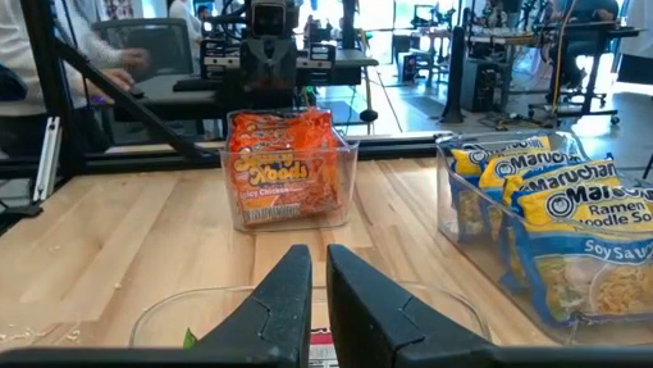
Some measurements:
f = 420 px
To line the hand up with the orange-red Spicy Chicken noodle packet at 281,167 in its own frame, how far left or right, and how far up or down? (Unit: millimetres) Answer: Move the gripper 14 millimetres to the left and 102 millimetres down.
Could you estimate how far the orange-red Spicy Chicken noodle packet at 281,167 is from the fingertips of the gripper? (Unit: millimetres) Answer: 417 millimetres, roughly.
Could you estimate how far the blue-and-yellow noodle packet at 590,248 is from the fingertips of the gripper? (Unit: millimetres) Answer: 312 millimetres, roughly.
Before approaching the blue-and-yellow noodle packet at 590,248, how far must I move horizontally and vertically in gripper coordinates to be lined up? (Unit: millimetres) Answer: The alignment correction needed for the blue-and-yellow noodle packet at 590,248 in the gripper's frame is 228 millimetres to the right and 99 millimetres down.
